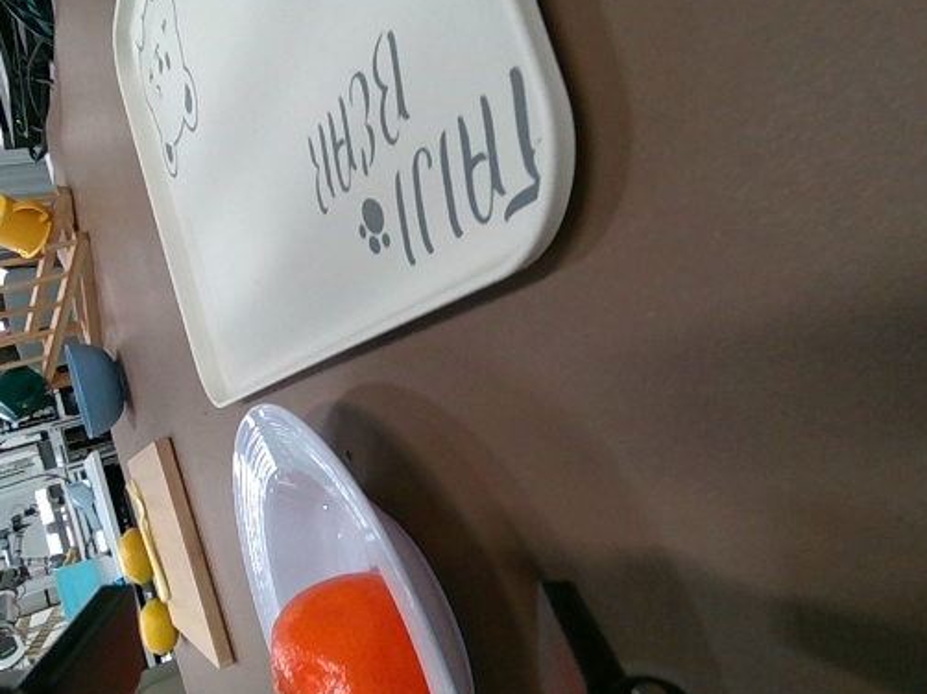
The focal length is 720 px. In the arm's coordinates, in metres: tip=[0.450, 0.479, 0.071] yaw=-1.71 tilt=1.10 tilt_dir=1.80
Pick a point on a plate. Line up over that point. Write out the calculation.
Plate: at (311, 526)
Spot straight below the gripper: (566, 501)
Gap right in the picture ≈ -0.138 m
Gap up in the picture ≈ -0.102 m
Picture right, in the arm's axes = (cos(yaw), sin(yaw)) = (cos(-1.71), sin(-1.71)) = (-0.139, -0.990)
Picture up, in the arm's axes = (-sin(yaw), cos(yaw)) = (0.990, -0.139)
Move = gap right × picture right + gap up × picture up = -0.138 × (-0.139, -0.990) + (-0.102) × (0.990, -0.139) = (-0.082, 0.151) m
New position = tip + move = (0.450, 0.479) + (-0.082, 0.151) = (0.368, 0.630) m
Length of the move = √((-0.082)² + 0.151²) = 0.172 m
Already lined up (within 0.02 m)? 0.172 ≥ 0.02, so no
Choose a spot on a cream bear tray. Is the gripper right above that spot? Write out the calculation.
Cream bear tray: at (342, 91)
Spot straight below the gripper: (566, 501)
Gap right in the picture ≈ -0.120 m
Gap up in the picture ≈ 0.095 m
Picture right, in the arm's axes = (cos(yaw), sin(yaw)) = (cos(-1.71), sin(-1.71)) = (-0.139, -0.990)
Picture up, in the arm's axes = (-sin(yaw), cos(yaw)) = (0.990, -0.139)
Move = gap right × picture right + gap up × picture up = -0.120 × (-0.139, -0.990) + 0.095 × (0.990, -0.139) = (0.111, 0.106) m
New position = tip + move = (0.450, 0.479) + (0.111, 0.106) = (0.561, 0.585) m
Length of the move = √(0.111² + 0.106²) = 0.153 m
Lined up (within 0.02 m)? 0.153 ≥ 0.02, so no
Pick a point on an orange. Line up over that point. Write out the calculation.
Orange: at (351, 687)
Spot straight below the gripper: (566, 501)
Gap right in the picture ≈ -0.044 m
Gap up in the picture ≈ -0.094 m
Picture right, in the arm's axes = (cos(yaw), sin(yaw)) = (cos(-1.71), sin(-1.71)) = (-0.139, -0.990)
Picture up, in the arm's axes = (-sin(yaw), cos(yaw)) = (0.990, -0.139)
Move = gap right × picture right + gap up × picture up = -0.044 × (-0.139, -0.990) + (-0.094) × (0.990, -0.139) = (-0.087, 0.057) m
New position = tip + move = (0.450, 0.479) + (-0.087, 0.057) = (0.363, 0.536) m
Length of the move = √((-0.087)² + 0.057²) = 0.104 m
Already lined up (within 0.02 m)? 0.104 ≥ 0.02, so no
